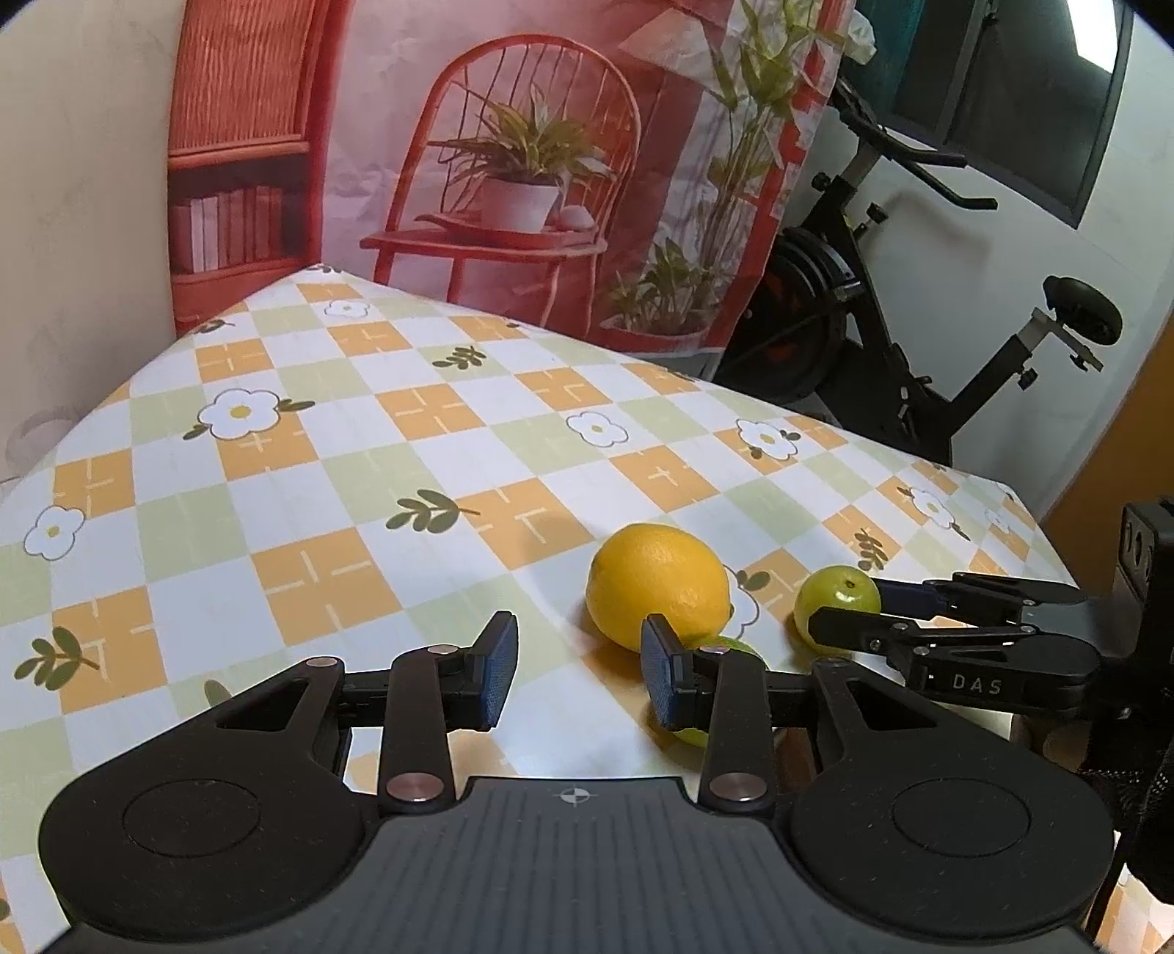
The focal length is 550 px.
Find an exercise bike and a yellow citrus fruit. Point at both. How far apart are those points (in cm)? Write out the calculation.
Exercise bike: pixel (792, 349), depth ≈ 133.1 cm
Yellow citrus fruit: pixel (650, 568), depth ≈ 21.9 cm
Difference across the image ≈ 68.1 cm
Depth difference = 133.1 - 21.9 = 111.2 cm
Straight-line distance = √(difference across the image² + depth difference²) = √(68.1² + 111.2²) = 130.4 cm
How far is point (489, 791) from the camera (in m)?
0.060
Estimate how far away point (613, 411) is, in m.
0.409
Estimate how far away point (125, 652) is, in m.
0.167
